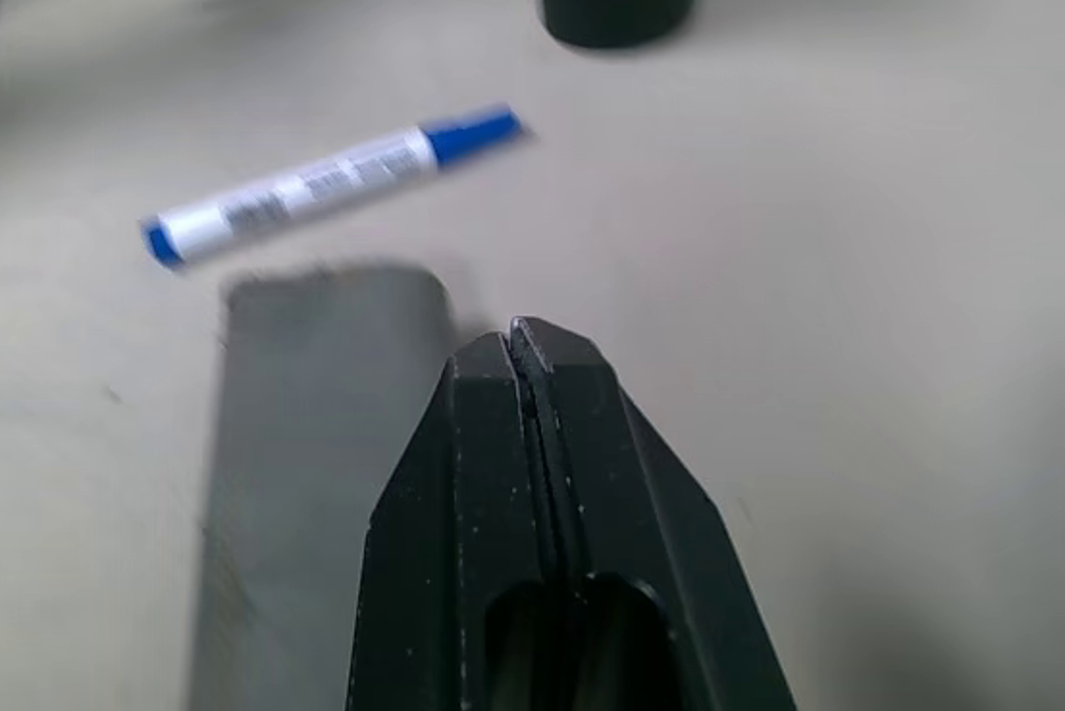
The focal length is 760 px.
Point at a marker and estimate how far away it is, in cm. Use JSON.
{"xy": [181, 236], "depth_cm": 23.7}
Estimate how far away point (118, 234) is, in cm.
25.6
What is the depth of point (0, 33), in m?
0.370
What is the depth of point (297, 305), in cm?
18.4
